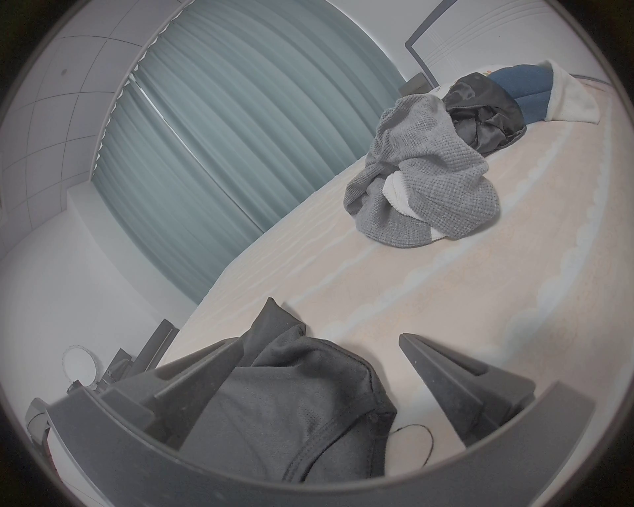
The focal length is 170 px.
depth at the point at <253, 149>: 45.7 inches
the point at <221, 269> camera distance: 69.6 inches
the point at <404, 372> depth: 3.1 inches
camera-to-point at <249, 144> distance: 45.0 inches
the point at <338, 260> z distance from camera: 8.8 inches
the point at <186, 178>–the point at <221, 269> distance: 40.2 inches
farther from viewpoint the point at <186, 178> vs the point at <421, 382>: The point at <186, 178>
